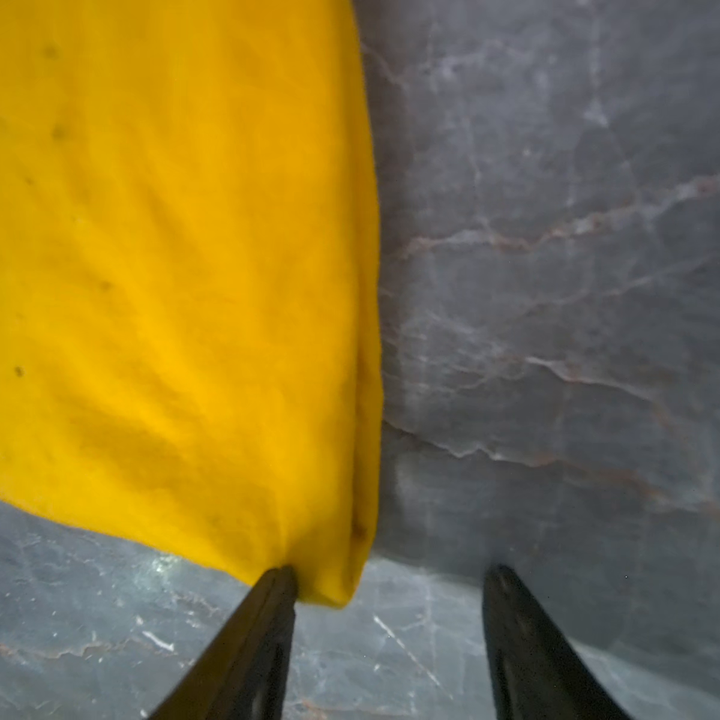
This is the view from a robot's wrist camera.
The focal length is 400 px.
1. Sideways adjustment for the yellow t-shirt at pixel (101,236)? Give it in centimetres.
6.5 cm left, roughly.
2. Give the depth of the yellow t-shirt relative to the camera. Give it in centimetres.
The yellow t-shirt sits about 9.0 cm away.
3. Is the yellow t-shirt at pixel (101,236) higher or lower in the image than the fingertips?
The yellow t-shirt at pixel (101,236) is higher in the image.
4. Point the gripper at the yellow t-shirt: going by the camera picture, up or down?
Camera frame says up.
